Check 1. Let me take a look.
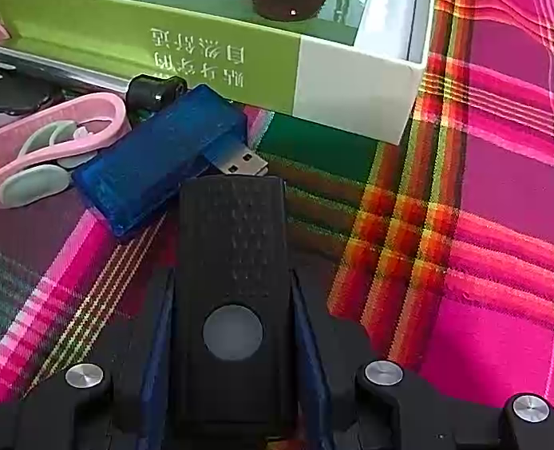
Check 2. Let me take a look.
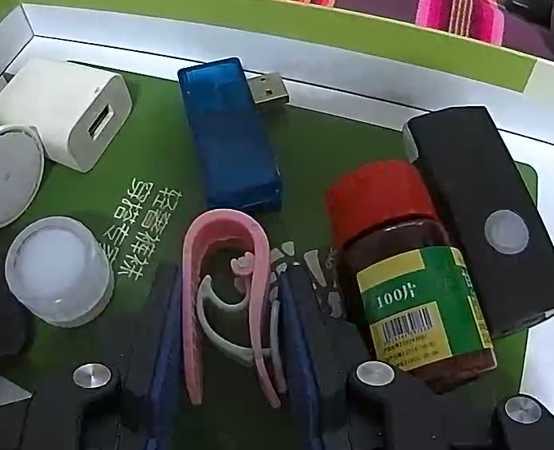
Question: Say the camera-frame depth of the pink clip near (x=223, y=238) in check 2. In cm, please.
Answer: 12.5

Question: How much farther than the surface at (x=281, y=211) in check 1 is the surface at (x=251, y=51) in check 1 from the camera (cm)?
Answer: 2.2

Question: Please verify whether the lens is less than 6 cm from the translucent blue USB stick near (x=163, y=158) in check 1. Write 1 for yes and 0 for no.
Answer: 0

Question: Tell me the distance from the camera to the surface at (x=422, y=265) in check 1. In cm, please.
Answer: 13.7

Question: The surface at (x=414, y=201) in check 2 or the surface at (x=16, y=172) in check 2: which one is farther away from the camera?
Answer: surface at (x=16, y=172) in check 2

